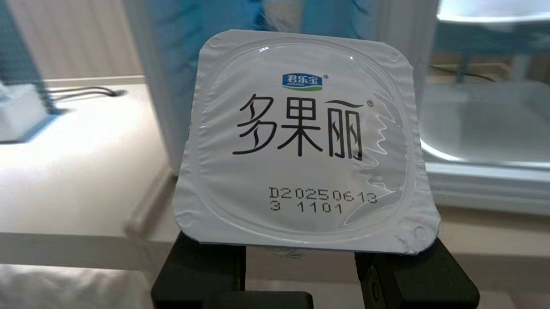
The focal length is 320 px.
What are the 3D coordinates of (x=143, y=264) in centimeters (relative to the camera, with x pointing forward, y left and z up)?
(55.9, 23.1, -19.3)

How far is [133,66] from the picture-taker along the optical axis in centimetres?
109.8

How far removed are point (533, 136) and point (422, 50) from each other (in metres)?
0.457

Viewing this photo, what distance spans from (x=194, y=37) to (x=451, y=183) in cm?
49.7

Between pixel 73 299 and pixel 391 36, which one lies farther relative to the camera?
pixel 73 299

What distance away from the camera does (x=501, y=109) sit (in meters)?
0.761

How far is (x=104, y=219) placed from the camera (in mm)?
548

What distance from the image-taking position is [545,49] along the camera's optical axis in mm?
506

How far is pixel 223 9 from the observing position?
2.065ft

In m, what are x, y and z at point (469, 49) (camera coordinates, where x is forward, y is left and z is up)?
(0.519, -0.309, 0.167)

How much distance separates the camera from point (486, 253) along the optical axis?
0.452 meters

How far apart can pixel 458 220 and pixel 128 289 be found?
2.470ft

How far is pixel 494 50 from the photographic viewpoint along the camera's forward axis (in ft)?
1.667

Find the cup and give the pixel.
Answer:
[303,141]

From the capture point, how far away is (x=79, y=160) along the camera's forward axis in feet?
2.346

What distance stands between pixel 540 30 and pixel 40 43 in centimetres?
131.1

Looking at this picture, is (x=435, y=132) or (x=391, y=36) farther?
(x=435, y=132)

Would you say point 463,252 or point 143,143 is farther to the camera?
point 143,143
